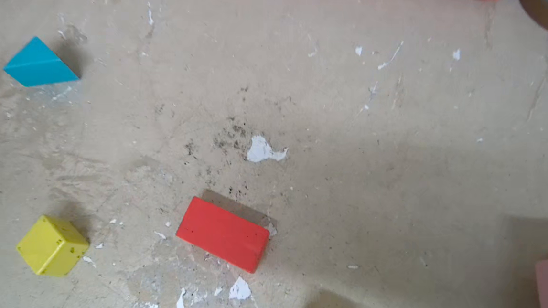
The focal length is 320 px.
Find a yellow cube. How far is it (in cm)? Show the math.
Pixel: (53, 246)
Edges: (30, 228), (74, 266)
Size in pixels = √((74 - 30)² + (266 - 228)²) = 58 px
Real size ≈ 4.0 cm
Depth = focal length · real size / size in pixels = 320 · 4.0 / 58 = 22.1 cm
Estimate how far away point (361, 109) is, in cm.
24.8
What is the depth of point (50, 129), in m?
0.293
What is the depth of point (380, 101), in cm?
24.7
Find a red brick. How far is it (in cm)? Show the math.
Pixel: (222, 234)
Edges: (183, 215), (263, 253)
Size in pixels = √((263 - 183)² + (253 - 215)²) = 89 px
Real size ≈ 6.1 cm
Depth = focal length · real size / size in pixels = 320 · 6.1 / 89 = 21.9 cm
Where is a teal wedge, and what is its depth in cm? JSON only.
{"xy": [41, 63], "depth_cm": 28.0}
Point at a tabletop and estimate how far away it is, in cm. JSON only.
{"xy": [373, 131], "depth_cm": 24.1}
